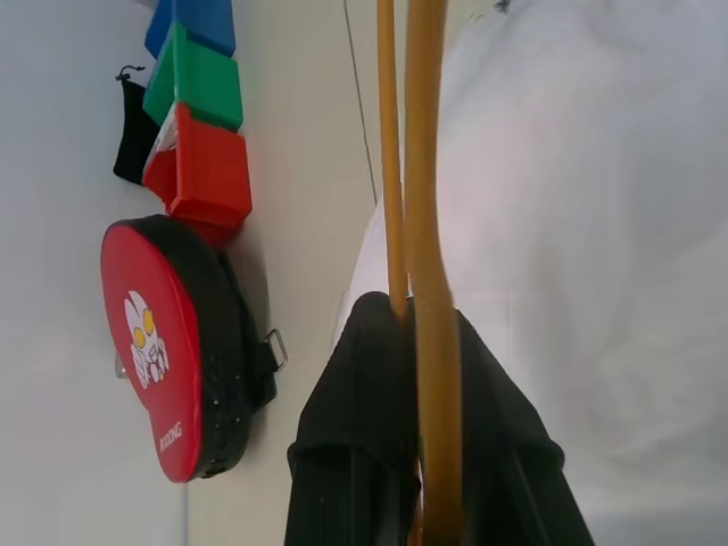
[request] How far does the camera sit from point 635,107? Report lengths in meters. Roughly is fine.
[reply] 0.16
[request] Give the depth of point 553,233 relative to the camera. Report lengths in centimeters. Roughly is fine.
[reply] 18
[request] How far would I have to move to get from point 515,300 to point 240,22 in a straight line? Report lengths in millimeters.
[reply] 562
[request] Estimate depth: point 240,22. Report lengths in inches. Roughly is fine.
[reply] 23
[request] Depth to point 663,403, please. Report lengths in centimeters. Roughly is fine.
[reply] 14
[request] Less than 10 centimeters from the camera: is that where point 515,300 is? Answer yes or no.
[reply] No
